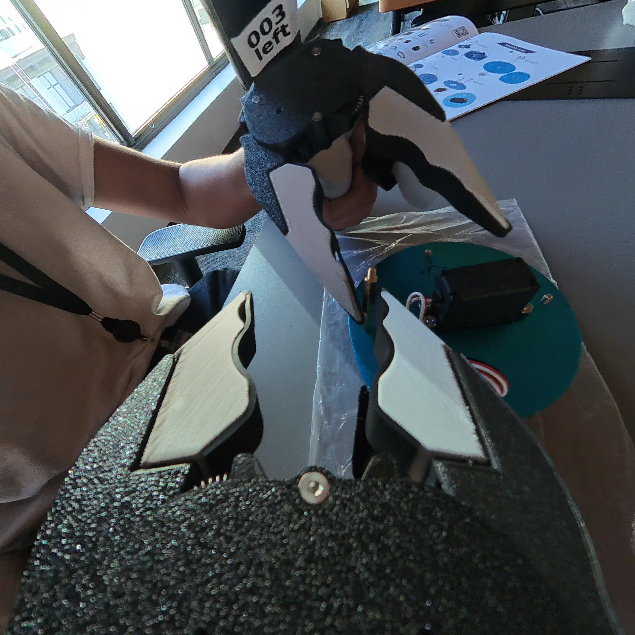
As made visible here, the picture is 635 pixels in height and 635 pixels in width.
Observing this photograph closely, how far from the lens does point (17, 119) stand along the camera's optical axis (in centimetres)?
28.0

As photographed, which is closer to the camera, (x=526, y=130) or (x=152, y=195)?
(x=526, y=130)

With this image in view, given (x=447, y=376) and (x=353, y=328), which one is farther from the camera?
(x=353, y=328)

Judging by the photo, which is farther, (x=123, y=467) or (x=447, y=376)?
(x=447, y=376)

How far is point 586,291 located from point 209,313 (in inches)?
18.39

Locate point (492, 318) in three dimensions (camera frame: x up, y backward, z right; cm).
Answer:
(-0.1, -14.1, 9.3)

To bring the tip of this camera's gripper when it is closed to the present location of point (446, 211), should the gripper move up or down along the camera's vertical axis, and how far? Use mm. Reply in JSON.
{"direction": "up", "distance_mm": 89}

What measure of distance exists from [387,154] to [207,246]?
0.433 m

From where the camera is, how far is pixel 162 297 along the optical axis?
456 millimetres

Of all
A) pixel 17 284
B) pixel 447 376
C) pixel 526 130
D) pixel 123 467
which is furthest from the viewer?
pixel 526 130

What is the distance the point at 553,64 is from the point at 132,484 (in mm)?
601

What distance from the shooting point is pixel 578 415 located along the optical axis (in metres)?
0.153

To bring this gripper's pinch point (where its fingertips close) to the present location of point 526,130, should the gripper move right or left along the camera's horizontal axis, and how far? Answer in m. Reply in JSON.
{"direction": "right", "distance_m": 0.237}

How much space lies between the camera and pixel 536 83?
1.135 ft

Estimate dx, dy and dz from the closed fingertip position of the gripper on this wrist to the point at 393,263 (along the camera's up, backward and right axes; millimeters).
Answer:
(23, -34, 54)

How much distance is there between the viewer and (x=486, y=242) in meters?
0.230

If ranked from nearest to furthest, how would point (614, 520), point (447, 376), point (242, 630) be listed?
1. point (242, 630)
2. point (447, 376)
3. point (614, 520)

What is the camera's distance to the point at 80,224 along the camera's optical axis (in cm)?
33.1

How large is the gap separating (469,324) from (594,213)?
7.61 inches

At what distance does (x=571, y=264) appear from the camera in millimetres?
204

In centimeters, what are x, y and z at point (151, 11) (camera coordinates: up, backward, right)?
(202.2, -175.8, -109.4)

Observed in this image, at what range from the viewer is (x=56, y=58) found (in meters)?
1.317

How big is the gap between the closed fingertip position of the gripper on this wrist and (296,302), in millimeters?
91

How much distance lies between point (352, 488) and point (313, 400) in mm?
142

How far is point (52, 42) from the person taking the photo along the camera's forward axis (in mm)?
1278

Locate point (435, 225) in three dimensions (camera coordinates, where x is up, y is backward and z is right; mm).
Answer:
(87, -254, 113)

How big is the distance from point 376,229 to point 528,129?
221mm
